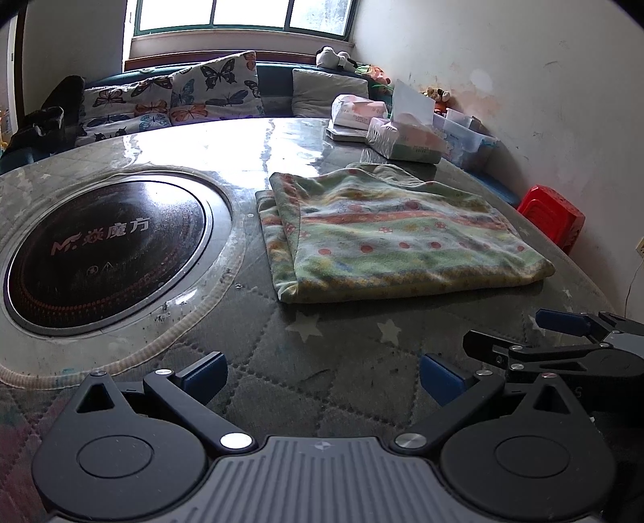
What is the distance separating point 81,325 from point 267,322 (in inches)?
5.53

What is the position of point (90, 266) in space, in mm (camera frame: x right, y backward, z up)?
(-202, -201, 14)

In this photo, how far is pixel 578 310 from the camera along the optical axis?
0.274m

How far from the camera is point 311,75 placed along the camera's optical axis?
1710 millimetres

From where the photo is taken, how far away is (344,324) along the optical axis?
20.5 centimetres

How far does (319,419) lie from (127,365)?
12.1cm

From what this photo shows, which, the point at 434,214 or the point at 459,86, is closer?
the point at 434,214

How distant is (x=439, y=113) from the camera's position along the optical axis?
1.587 meters

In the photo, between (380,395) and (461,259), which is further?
(461,259)

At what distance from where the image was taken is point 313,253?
0.223 meters

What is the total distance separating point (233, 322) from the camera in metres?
0.190

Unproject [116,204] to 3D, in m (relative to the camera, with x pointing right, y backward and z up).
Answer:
(-0.233, -0.268, 0.088)

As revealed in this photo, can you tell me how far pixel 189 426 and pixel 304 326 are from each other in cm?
13.5

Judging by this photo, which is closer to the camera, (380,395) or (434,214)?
(380,395)

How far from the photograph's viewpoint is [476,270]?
246 mm

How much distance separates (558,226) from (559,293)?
1124 millimetres

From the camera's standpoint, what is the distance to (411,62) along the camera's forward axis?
1837 mm

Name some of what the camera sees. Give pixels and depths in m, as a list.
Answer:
- round cooktop [100,250]: 0.217 m
